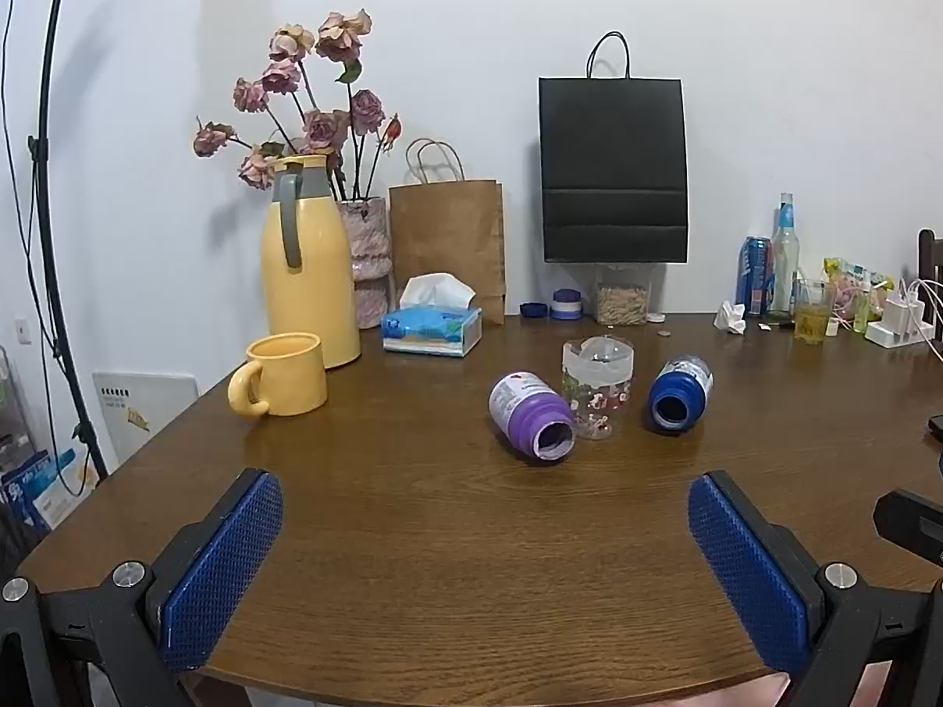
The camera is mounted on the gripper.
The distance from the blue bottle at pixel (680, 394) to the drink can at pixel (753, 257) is 0.589 m.
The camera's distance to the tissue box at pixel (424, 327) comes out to 0.712 m.
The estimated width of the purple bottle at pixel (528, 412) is 0.060 m.
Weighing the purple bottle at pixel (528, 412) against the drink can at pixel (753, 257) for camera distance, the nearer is the purple bottle.
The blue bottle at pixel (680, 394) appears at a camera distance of 0.446 m.
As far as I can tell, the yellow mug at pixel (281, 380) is 0.516 m from the camera.
